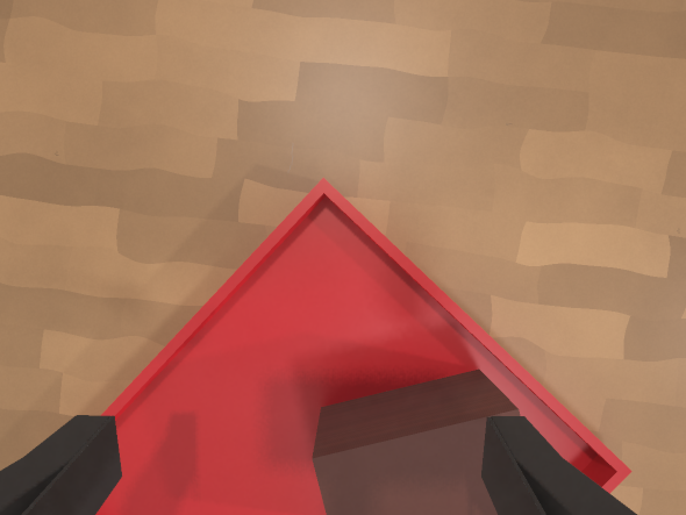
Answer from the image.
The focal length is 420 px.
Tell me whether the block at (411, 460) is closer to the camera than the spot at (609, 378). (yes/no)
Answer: yes
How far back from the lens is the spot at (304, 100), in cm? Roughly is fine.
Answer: about 17 centimeters
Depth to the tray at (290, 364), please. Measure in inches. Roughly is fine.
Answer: about 7 inches
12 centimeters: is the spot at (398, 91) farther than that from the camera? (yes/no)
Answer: yes
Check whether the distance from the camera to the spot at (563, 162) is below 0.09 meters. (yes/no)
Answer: no
